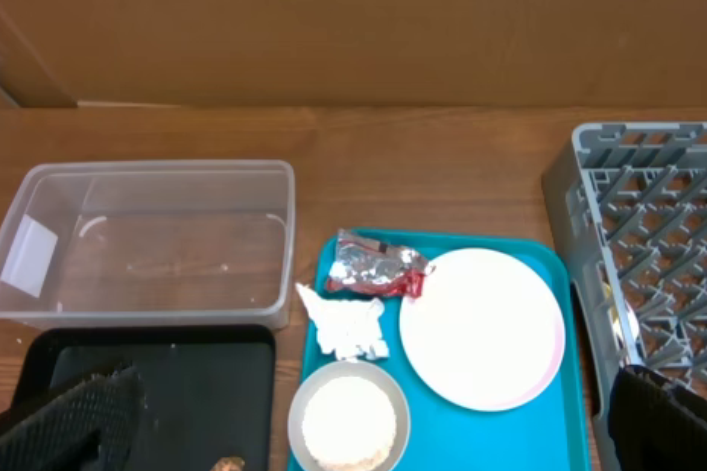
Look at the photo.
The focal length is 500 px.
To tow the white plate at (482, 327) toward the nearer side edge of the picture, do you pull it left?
no

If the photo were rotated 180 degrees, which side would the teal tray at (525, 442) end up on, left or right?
left

